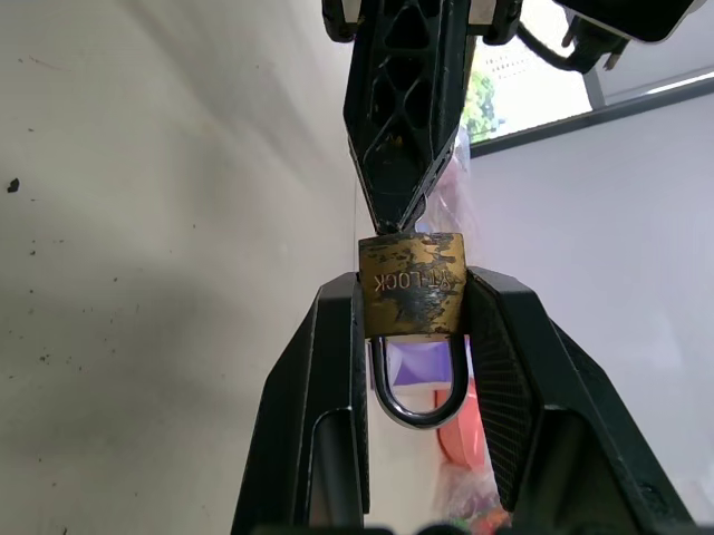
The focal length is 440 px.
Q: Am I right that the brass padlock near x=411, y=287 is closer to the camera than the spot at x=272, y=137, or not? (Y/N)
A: Y
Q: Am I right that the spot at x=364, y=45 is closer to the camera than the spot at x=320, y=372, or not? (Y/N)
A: N
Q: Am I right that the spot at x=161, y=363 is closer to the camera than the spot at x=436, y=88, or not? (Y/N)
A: N
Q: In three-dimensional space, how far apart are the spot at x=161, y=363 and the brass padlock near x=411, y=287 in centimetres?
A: 10.7 centimetres
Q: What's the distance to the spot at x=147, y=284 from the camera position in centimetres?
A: 15.7 centimetres
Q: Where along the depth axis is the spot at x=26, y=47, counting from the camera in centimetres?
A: 13.2 centimetres
